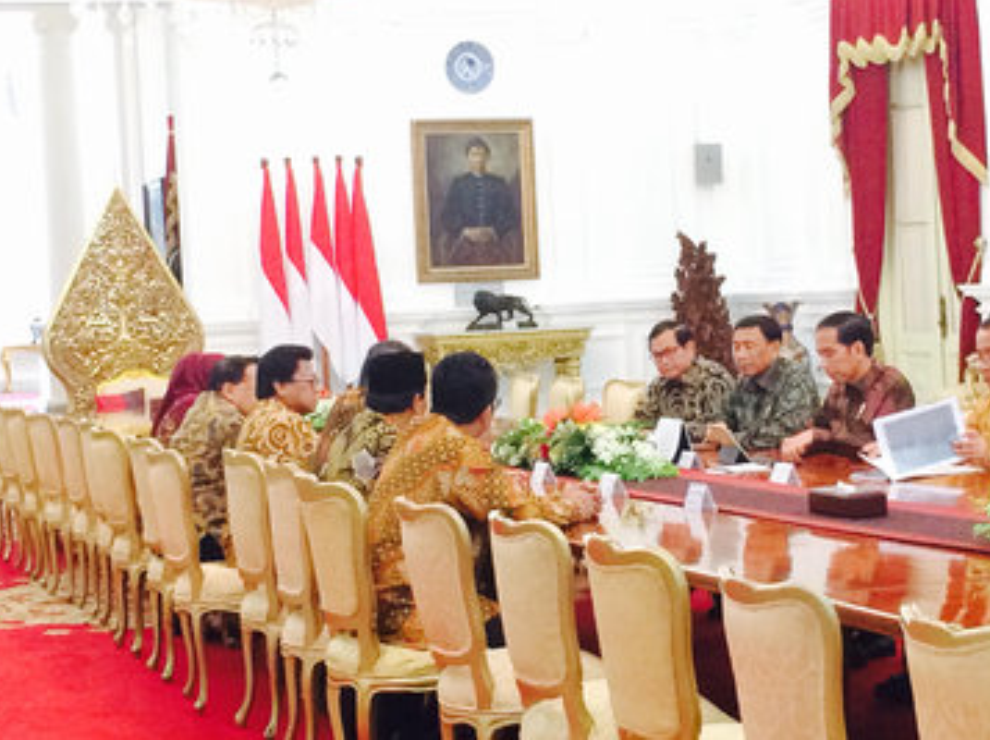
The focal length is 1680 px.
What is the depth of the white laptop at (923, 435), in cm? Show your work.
Edge pixels: (868, 460), (963, 460)
Actual size ≈ 30.8 cm
Size in the image = 963 - 868 = 95 px
Depth = focal length · actual size / size in the image = 1680 · 30.8 / 95 = 544.7 cm
